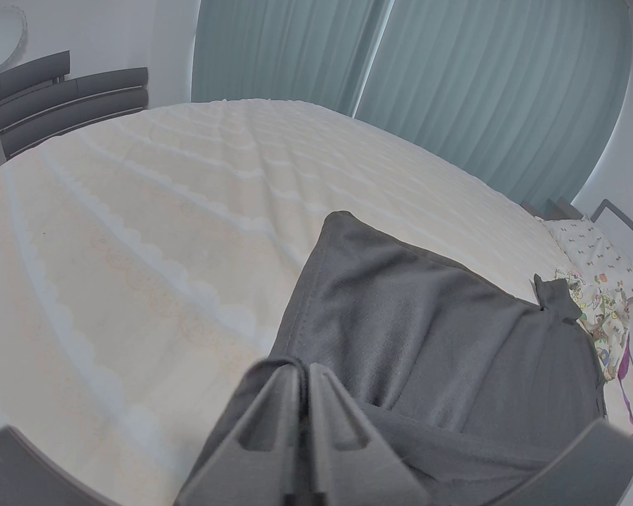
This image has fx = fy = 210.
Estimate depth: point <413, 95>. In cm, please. 112
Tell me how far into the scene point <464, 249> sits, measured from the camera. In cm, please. 28
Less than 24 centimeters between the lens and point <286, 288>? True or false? True
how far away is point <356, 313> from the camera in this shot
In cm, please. 13
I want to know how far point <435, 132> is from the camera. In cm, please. 121
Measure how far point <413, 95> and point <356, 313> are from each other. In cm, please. 156
